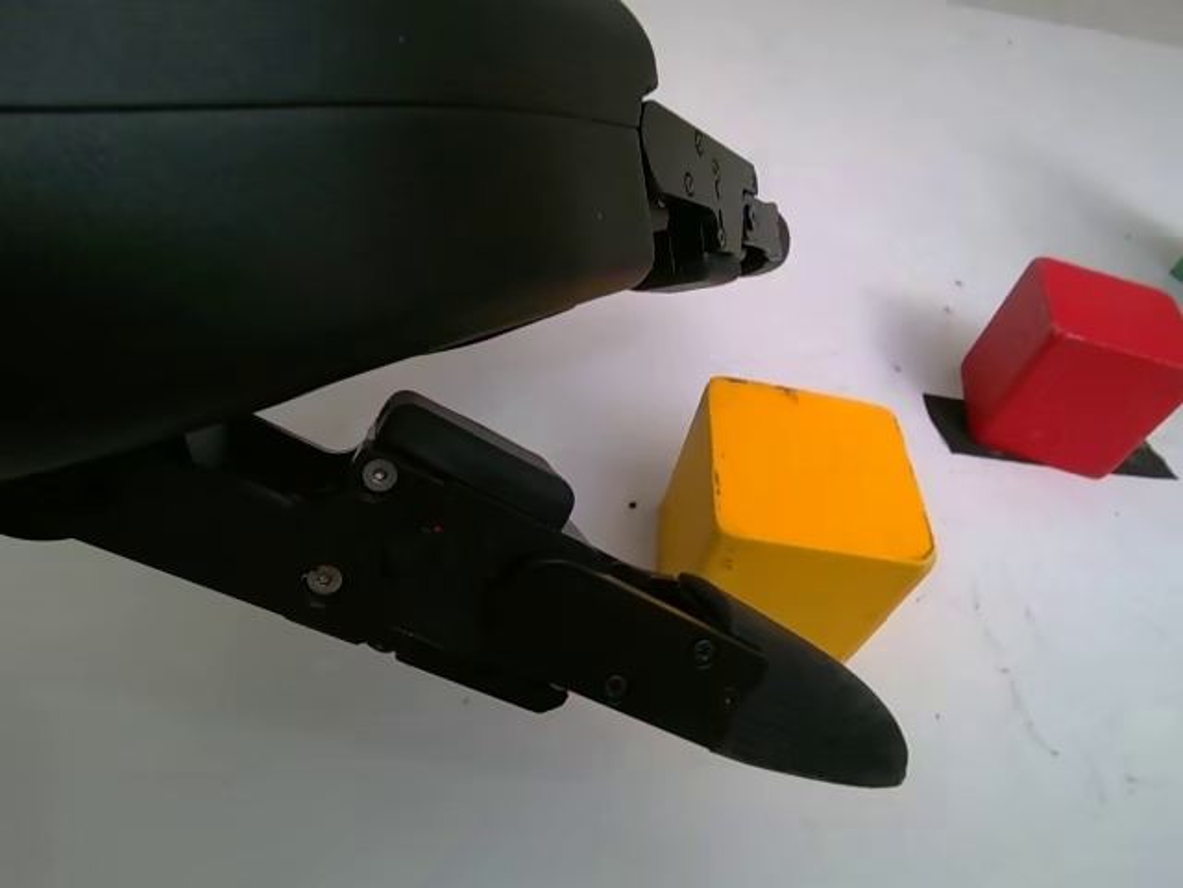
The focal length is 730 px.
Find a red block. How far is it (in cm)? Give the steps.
Location: (1074, 370)
Opposite edges: (1049, 463), (1103, 274)
Size in the image = √((1103 - 1049)² + (463 - 274)²) = 197 px
Real size ≈ 6.1 cm
Depth = focal length × real size / size in the image = 730 × 6.1 / 197 = 22.6 cm
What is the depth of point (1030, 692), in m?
0.18
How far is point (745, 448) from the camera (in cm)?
15.0
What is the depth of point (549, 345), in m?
0.24
